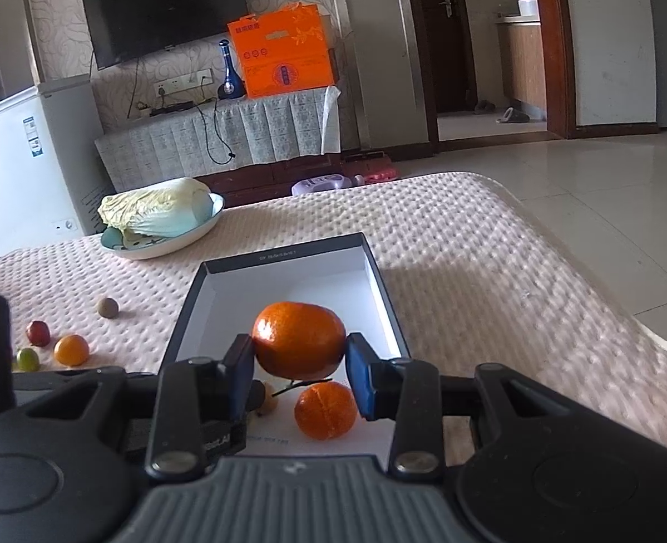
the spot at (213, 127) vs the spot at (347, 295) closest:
The spot at (347, 295)
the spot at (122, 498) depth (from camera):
0.05 meters
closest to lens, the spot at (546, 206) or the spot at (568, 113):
The spot at (546, 206)
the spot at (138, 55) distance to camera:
1.84 meters
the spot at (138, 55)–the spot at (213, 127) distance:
0.73 meters
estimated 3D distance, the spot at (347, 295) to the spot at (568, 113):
2.50 meters
